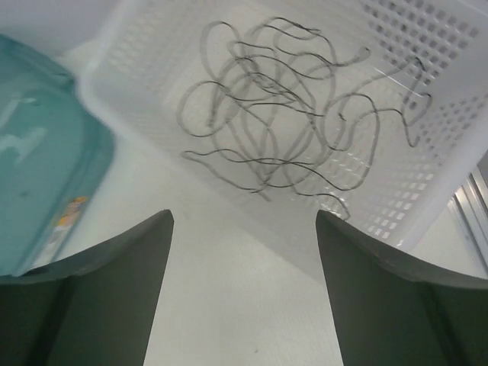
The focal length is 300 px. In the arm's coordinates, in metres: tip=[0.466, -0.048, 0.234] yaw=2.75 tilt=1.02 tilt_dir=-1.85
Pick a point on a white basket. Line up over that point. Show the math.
White basket: pixel (146, 64)
Where the gripper would land: (268, 221)
Error right in the image ≈ -0.148 m
Error up in the image ≈ 0.186 m
Image right, in the arm's axes = (cos(yaw), sin(yaw)) = (cos(2.75), sin(2.75)) = (-0.924, 0.382)
Image up, in the arm's axes = (-sin(yaw), cos(yaw)) = (-0.382, -0.924)
Move = error right * image right + error up * image up = -0.148 * (-0.924, 0.382) + 0.186 * (-0.382, -0.924) = (0.066, -0.228) m
New position = tip + move = (0.466, -0.048) + (0.066, -0.228) = (0.532, -0.276) m
Length of the move = sqrt(0.066^2 + (-0.228)^2) = 0.237 m
Already lined up (within 0.02 m)? 0.237 >= 0.02, so no
